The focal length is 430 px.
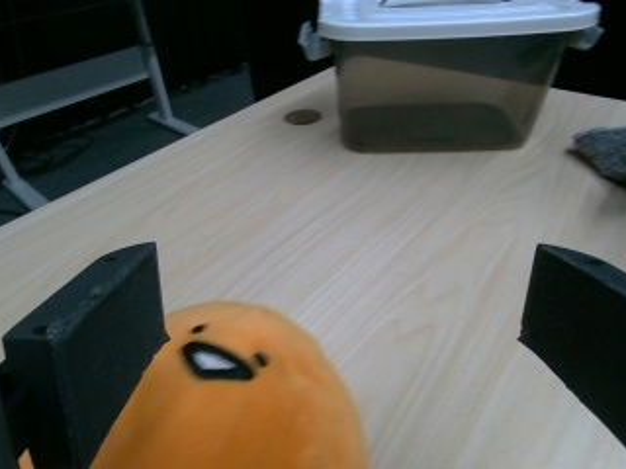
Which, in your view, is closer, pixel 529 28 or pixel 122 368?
pixel 122 368

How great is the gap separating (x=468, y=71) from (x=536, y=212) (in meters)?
0.143

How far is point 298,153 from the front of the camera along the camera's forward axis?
18.23 inches

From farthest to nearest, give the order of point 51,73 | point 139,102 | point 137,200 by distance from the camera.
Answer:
point 139,102, point 51,73, point 137,200

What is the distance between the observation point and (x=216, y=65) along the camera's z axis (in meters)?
2.594

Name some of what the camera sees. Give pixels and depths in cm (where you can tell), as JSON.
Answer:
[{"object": "small brown disc", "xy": [302, 118], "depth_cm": 53.4}, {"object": "box", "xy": [448, 88], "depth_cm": 40.7}, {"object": "plush", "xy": [233, 411]}]

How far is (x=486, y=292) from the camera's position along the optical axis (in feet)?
0.976

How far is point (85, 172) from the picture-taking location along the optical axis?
1792mm

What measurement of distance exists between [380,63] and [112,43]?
2.069 metres

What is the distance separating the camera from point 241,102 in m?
2.319

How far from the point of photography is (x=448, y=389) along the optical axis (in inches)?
9.55

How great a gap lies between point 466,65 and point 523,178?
0.118 metres

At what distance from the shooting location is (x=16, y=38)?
1.725m

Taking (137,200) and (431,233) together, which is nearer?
(431,233)

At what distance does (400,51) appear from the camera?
1.258 feet

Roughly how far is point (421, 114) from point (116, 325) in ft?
1.315

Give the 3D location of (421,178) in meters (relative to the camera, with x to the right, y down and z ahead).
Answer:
(0.104, -0.054, 0.411)

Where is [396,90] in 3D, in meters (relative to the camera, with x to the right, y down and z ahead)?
(0.080, -0.138, 0.410)
